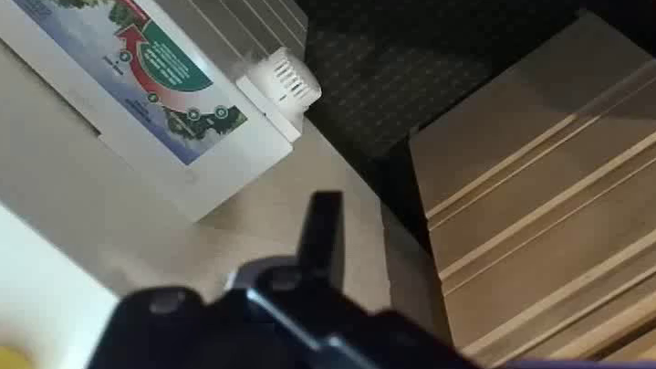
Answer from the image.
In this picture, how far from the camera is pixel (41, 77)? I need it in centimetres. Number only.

59.2

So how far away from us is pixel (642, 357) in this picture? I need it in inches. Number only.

23.4

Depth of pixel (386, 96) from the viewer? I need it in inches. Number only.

49.8

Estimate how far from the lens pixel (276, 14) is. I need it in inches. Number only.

35.7

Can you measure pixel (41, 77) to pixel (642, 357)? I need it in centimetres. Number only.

58.2

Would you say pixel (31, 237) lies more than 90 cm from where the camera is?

no

